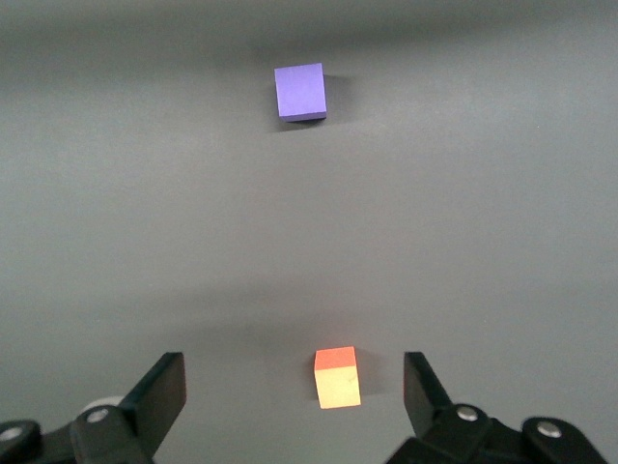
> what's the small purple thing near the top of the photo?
a block
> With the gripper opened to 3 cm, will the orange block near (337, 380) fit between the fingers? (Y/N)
N
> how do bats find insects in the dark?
Most insect-eating bats use echolocation, listening for the echoes of their own calls.
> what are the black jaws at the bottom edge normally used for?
gripping and picking up objects
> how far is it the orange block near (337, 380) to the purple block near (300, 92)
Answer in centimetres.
Roughly 40.3 cm in a straight line.
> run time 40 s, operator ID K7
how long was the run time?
40 s
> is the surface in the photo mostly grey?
Yes, the surface is mostly grey.
